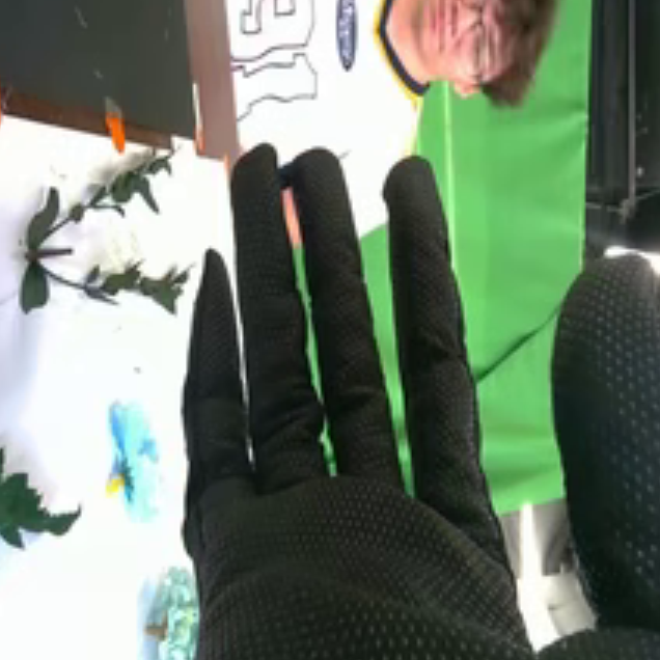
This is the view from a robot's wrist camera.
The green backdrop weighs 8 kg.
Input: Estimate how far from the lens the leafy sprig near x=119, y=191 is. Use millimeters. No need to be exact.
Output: About 226 mm.
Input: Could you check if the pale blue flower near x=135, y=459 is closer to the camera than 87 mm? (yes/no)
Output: No
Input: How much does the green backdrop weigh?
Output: 8 kg
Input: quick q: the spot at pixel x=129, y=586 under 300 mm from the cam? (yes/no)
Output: Yes
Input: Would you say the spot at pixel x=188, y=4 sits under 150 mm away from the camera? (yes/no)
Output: No
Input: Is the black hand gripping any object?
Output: No, the hand does not appear to be gripping anything.
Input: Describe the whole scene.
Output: A black textured hand fills the foreground, and the view is turned sideways. Behind it are a bright green backdrop and a person wearing glasses and a white jersey. Green leaves and blue flowers lie on a white surface to the left.
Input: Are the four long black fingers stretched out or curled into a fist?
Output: The four long fingers are stretched out.
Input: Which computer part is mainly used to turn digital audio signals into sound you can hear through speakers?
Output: The sound card
